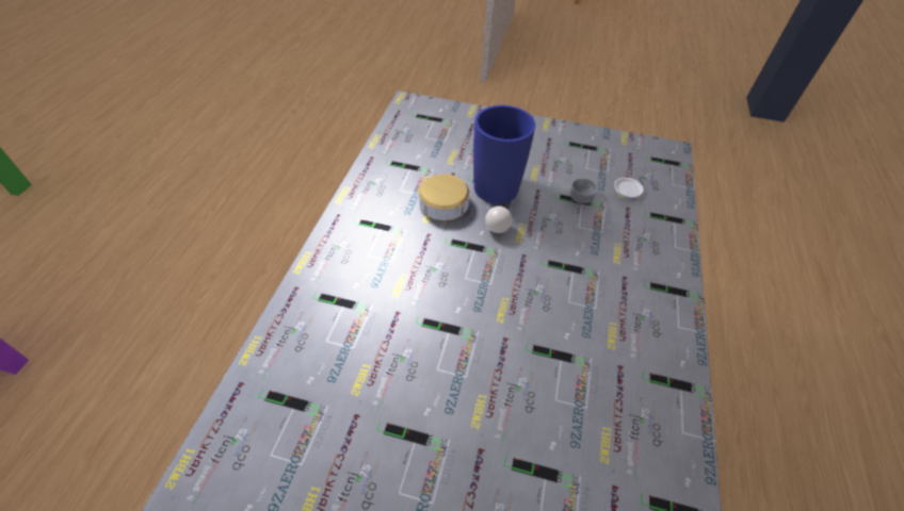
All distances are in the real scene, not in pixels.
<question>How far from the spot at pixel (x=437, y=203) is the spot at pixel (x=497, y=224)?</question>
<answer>102 mm</answer>
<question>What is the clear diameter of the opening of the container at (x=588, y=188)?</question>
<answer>42 mm</answer>
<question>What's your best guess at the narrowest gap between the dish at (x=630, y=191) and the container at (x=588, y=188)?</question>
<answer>40 mm</answer>
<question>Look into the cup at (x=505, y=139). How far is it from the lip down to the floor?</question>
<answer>135 mm</answer>
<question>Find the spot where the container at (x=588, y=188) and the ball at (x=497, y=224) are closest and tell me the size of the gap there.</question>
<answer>133 mm</answer>
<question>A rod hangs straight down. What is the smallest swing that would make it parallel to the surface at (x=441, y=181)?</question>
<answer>90°</answer>
